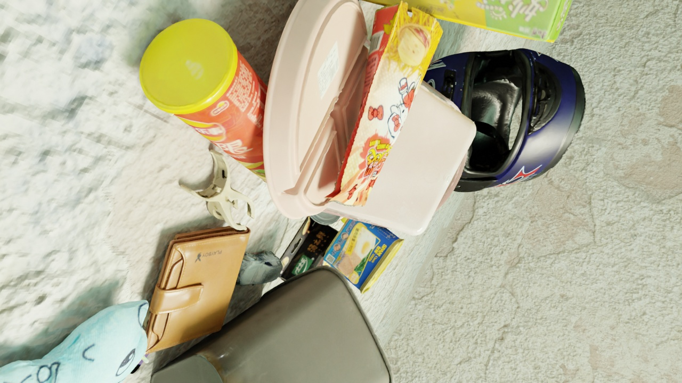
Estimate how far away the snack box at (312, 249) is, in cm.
80.2
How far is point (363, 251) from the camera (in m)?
0.714
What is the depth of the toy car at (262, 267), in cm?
65.3
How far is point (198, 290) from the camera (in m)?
0.503
